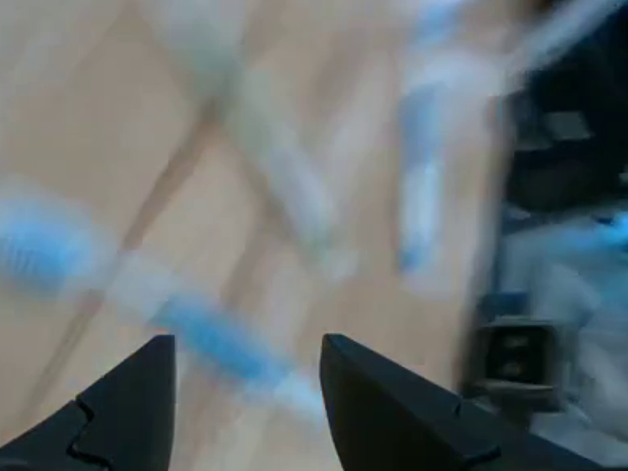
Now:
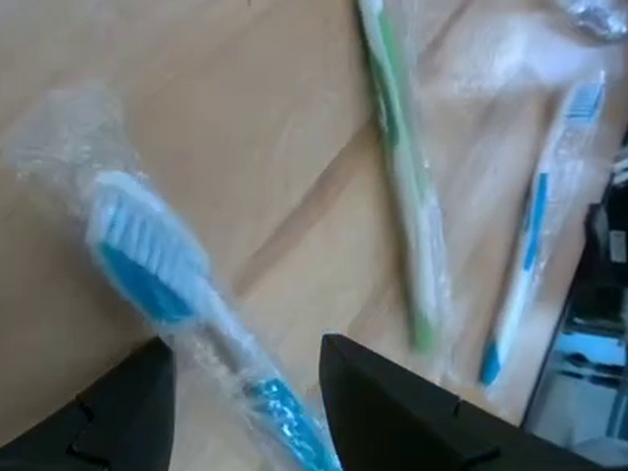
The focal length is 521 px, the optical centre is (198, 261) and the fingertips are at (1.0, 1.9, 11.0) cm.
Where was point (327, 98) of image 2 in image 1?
[157, 98]
